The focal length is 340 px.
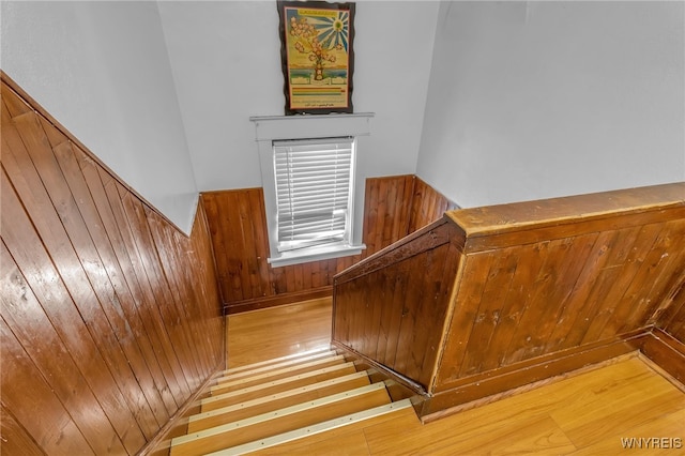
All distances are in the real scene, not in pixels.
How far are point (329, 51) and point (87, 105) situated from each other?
79.7 inches

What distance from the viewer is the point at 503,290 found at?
1.07 meters

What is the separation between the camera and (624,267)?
3.93 ft

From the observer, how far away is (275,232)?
3.41 metres

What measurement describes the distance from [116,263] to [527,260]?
1.35 m

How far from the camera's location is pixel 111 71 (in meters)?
1.37

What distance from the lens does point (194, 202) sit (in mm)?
2777

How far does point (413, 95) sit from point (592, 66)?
1.62 m

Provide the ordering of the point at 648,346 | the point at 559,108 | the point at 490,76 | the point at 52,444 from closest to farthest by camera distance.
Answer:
1. the point at 52,444
2. the point at 648,346
3. the point at 559,108
4. the point at 490,76

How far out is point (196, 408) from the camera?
1846mm

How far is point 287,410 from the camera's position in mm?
1535

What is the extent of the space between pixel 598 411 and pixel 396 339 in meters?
0.85

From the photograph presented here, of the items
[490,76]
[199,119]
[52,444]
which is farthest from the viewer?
[199,119]

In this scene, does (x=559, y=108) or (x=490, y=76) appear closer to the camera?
(x=559, y=108)

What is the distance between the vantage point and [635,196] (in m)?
1.09

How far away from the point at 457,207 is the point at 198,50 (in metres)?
2.37

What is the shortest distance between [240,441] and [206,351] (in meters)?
1.09

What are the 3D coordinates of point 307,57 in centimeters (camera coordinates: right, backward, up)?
(-28, -270, 137)

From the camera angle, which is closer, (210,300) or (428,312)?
(428,312)

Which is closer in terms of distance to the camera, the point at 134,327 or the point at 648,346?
the point at 134,327

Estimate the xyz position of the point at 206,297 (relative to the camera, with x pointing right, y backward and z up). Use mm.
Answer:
(-1061, -2617, -537)

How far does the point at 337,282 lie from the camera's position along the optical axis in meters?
2.61

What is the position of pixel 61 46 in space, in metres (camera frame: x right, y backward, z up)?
(-0.84, -1.01, 0.54)
